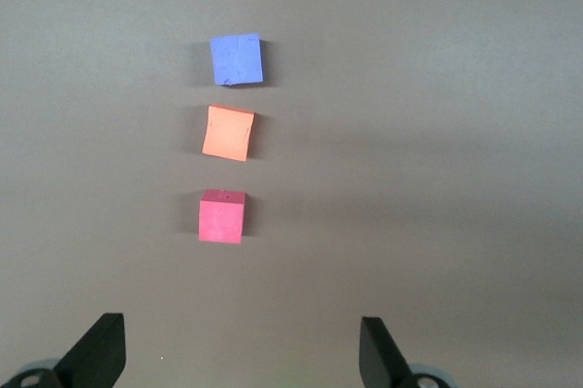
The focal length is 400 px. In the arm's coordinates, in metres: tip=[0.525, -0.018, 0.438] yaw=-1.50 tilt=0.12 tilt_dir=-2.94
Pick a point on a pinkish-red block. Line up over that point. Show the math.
Pinkish-red block: at (222, 206)
Spot straight below the gripper: (256, 167)
Offset right in the picture ≈ -0.047 m
Offset up in the picture ≈ -0.045 m
Picture right, in the arm's axes = (cos(yaw), sin(yaw)) = (cos(-1.50), sin(-1.50)) = (0.071, -0.997)
Picture up, in the arm's axes = (-sin(yaw), cos(yaw)) = (0.997, 0.071)
Move = offset right * picture right + offset up * picture up = -0.047 * (0.071, -0.997) + (-0.045) * (0.997, 0.071) = (-0.048, 0.044) m
Target = tip + move = (0.525, -0.018) + (-0.048, 0.044) = (0.477, 0.026) m
Distance to move = sqrt((-0.048)^2 + 0.044^2) = 0.065 m
Lined up already (within 0.02 m)? 0.065 >= 0.02, so no
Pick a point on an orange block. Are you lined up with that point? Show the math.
Orange block: at (229, 124)
Spot straight below the gripper: (256, 167)
Offset right in the picture ≈ -0.033 m
Offset up in the picture ≈ 0.069 m
Picture right, in the arm's axes = (cos(yaw), sin(yaw)) = (cos(-1.50), sin(-1.50)) = (0.071, -0.997)
Picture up, in the arm's axes = (-sin(yaw), cos(yaw)) = (0.997, 0.071)
Move = offset right * picture right + offset up * picture up = -0.033 * (0.071, -0.997) + 0.069 * (0.997, 0.071) = (0.066, 0.038) m
Target = tip + move = (0.525, -0.018) + (0.066, 0.038) = (0.591, 0.020) m
Distance to move = sqrt(0.066^2 + 0.038^2) = 0.076 m
Lined up (within 0.02 m)? 0.076 >= 0.02, so no
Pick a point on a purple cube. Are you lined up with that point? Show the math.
Purple cube: at (236, 54)
Spot straight below the gripper: (256, 167)
Offset right in the picture ≈ -0.020 m
Offset up in the picture ≈ 0.157 m
Picture right, in the arm's axes = (cos(yaw), sin(yaw)) = (cos(-1.50), sin(-1.50)) = (0.071, -0.997)
Picture up, in the arm's axes = (-sin(yaw), cos(yaw)) = (0.997, 0.071)
Move = offset right * picture right + offset up * picture up = -0.020 * (0.071, -0.997) + 0.157 * (0.997, 0.071) = (0.155, 0.031) m
Target = tip + move = (0.525, -0.018) + (0.155, 0.031) = (0.680, 0.013) m
Distance to move = sqrt(0.155^2 + 0.031^2) = 0.158 m
Lined up (within 0.02 m)? 0.158 >= 0.02, so no
